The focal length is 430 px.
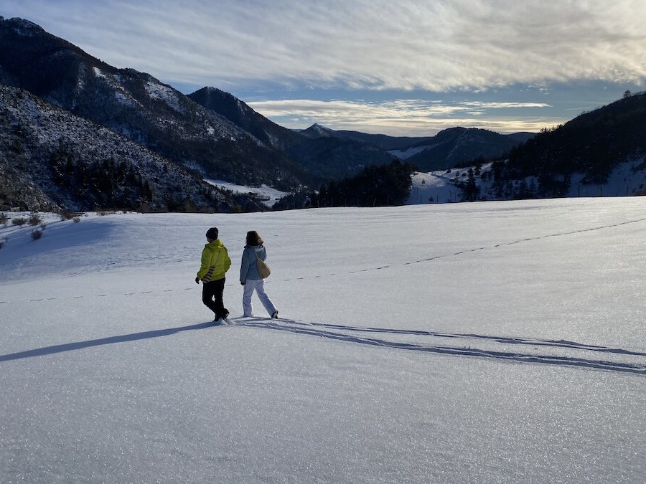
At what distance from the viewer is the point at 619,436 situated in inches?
121

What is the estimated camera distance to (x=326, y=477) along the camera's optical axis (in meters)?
2.69

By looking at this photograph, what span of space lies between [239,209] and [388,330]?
31.8 meters

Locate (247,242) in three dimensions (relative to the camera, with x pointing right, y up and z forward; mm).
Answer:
(-1303, -13, 7362)

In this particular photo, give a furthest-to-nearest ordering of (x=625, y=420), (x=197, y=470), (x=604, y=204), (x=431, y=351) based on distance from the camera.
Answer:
(x=604, y=204), (x=431, y=351), (x=625, y=420), (x=197, y=470)

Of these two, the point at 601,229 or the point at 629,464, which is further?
the point at 601,229

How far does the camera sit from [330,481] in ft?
8.69

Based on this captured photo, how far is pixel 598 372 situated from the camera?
13.9ft

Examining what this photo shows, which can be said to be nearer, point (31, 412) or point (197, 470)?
point (197, 470)

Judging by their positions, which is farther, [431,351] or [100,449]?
[431,351]

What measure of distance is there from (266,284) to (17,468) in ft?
27.5

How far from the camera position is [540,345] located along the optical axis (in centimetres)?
516

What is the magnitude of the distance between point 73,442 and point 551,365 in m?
4.44

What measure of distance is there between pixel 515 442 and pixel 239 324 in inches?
190

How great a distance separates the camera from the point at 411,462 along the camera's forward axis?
111 inches

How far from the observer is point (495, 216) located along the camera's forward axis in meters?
21.9

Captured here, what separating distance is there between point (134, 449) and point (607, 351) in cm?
476

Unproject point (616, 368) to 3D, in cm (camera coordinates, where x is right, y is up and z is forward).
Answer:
(288, -124, 432)

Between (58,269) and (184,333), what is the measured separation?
44.9 feet

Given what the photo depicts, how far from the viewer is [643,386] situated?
386 centimetres

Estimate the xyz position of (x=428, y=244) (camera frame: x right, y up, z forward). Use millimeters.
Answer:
(3663, -77, 15125)

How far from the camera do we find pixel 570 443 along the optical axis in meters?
3.02

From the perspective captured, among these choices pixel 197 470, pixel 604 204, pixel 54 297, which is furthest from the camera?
pixel 604 204
